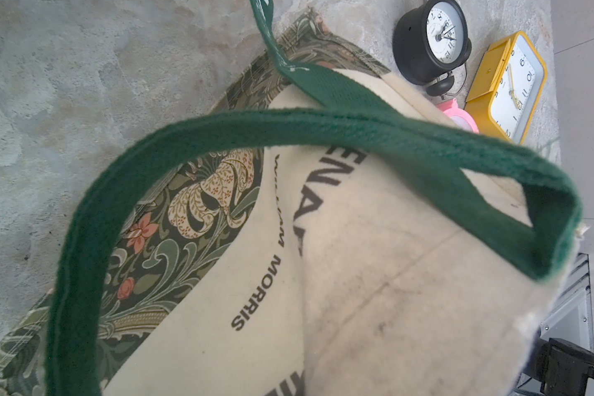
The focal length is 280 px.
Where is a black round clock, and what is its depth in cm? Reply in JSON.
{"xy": [432, 45], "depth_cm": 35.7}
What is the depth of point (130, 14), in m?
0.242
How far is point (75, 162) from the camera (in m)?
0.233
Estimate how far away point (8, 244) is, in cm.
21.8
